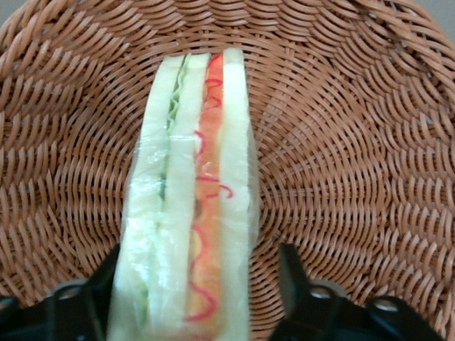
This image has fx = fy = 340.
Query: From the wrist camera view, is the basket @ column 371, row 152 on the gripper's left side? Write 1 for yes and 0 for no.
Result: 0
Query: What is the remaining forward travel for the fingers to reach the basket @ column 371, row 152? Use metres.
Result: Roughly 0.058 metres ahead of the tips.
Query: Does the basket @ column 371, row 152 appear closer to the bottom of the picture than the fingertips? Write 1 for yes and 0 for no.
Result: 0.
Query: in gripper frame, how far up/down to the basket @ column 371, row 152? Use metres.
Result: Shift 0.040 metres up.
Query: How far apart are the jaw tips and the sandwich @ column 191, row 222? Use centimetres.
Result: About 4.2 centimetres from the sandwich @ column 191, row 222.
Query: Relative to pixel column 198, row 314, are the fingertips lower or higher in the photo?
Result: The fingertips are higher in the photo.
